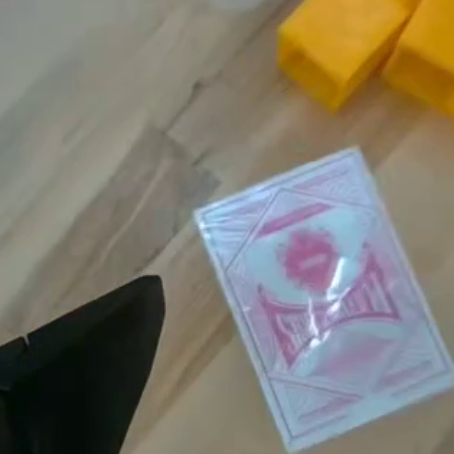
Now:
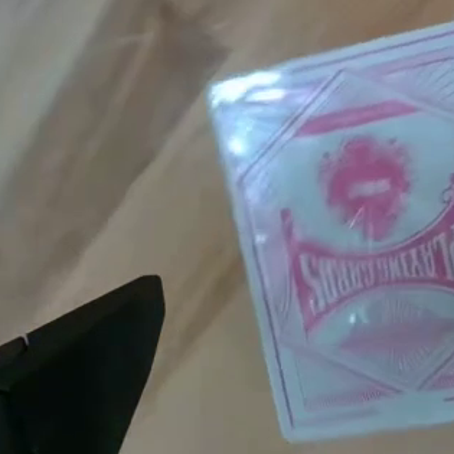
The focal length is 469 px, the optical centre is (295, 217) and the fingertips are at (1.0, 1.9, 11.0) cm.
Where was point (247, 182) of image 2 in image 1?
[230, 272]
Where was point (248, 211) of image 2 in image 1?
[234, 291]
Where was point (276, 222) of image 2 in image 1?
[254, 295]
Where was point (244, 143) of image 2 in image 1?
[224, 247]
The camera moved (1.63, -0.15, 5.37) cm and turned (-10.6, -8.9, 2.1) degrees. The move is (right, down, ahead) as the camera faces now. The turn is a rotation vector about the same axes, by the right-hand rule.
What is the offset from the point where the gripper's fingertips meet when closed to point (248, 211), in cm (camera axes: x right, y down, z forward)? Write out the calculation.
Same point in image 1: (234, 291)
Lens distortion: small
Corrected for the turn = (234, 291) rotated by (10.6, 8.9, -2.1) degrees = (309, 204)
Shift in x = 309 - 248 = 61 px
Pixels from centre = 309 - 295 = 14 px
Depth = (focal length × move right - pixels from centre × move ahead) / shift = (469 × 1.63 - 14 × 5.37) / 61 = (764.47 - 75.18) / 61 = 689.29 / 61 = 11.3 cm
Right of the camera = (x - centre x) × depth / focal length = (248 - 295) × 11.3 / 469 = -1.1 cm
Down from the camera = (y - centre y) × depth / focal length = (211 - 217) × 11.3 / 469 = -0.1 cm
From the fingertips = (right, down, depth) - fingertips = (-1.1, -0.1, 11.3) - (1.0, 1.9, 11.0) = (-2.1, -2.0, 0.3) cm
Between the fingers? no
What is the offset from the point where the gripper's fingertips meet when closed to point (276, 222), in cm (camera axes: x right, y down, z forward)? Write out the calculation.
Same point in image 1: (254, 295)
Lens distortion: small
Corrected for the turn = (254, 295) rotated by (10.6, 8.9, -2.1) degrees = (329, 207)
Shift in x = 329 - 276 = 53 px
Pixels from centre = 329 - 295 = 34 px
Depth = (focal length × move right - pixels from centre × move ahead) / shift = (469 × 1.63 - 34 × 5.37) / 53 = (764.47 - 182.58) / 53 = 581.89 / 53 = 11.0 cm
Right of the camera = (x - centre x) × depth / focal length = (276 - 295) × 11.0 / 469 = -0.4 cm
Down from the camera = (y - centre y) × depth / focal length = (222 - 217) × 11.0 / 469 = 0.1 cm
From the fingertips = (right, down, depth) - fingertips = (-0.4, 0.1, 11.0) - (1.0, 1.9, 11.0) = (-1.4, -1.8, 0.0) cm
Between the fingers? maybe
